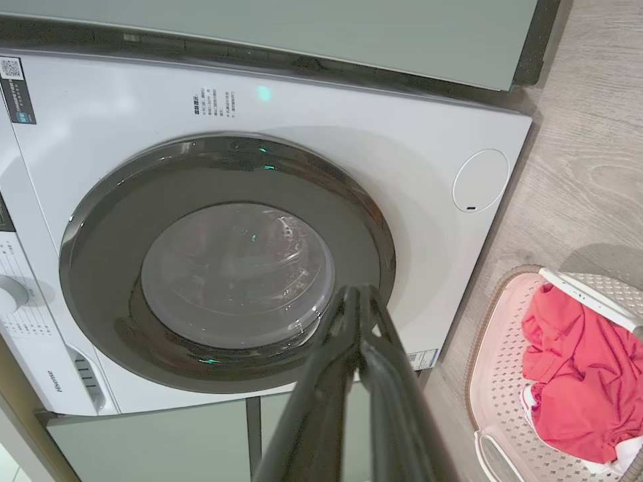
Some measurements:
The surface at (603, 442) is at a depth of 0.351 meters.
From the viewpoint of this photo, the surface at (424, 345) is 0.741 meters away.
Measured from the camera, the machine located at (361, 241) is 0.520 meters away.
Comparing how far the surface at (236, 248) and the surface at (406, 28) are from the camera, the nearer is the surface at (406, 28).
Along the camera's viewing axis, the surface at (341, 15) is 0.400 meters out.
